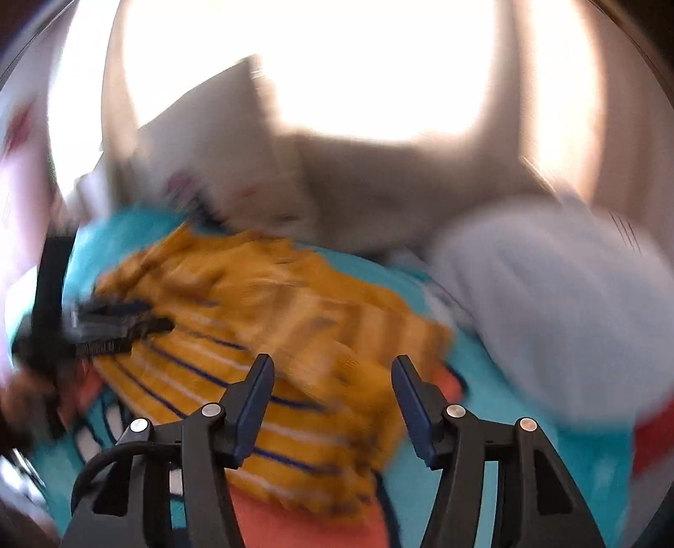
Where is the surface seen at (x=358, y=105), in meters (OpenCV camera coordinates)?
(0.030, -0.234, 0.307)

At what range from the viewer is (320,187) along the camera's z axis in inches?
16.33

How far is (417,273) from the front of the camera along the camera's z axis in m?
0.344

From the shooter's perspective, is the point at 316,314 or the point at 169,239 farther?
the point at 169,239

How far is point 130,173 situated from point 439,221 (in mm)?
804

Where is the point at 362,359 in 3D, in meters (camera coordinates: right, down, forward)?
(0.020, 0.066, 0.194)

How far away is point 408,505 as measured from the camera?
0.407 feet

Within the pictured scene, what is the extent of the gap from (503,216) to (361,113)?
0.753ft

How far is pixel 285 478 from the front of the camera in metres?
0.129

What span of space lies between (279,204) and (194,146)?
0.166 metres

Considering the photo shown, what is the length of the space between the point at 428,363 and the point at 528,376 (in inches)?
4.34

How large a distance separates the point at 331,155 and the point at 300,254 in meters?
0.170

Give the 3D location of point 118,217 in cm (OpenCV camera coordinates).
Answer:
(-57.4, -16.0, 49.4)

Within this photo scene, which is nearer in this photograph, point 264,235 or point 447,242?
point 447,242

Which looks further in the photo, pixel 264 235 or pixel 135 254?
pixel 264 235

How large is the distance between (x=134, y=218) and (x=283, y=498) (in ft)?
2.159

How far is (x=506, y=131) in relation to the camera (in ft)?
0.815

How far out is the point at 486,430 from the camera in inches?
2.40

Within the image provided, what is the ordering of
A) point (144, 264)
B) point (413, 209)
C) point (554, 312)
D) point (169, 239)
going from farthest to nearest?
point (413, 209)
point (169, 239)
point (144, 264)
point (554, 312)

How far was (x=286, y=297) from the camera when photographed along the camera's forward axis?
21.9cm

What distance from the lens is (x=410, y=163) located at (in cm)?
33.7

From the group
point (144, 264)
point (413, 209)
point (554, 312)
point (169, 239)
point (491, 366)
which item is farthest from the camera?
point (413, 209)

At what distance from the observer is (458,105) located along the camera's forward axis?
255mm
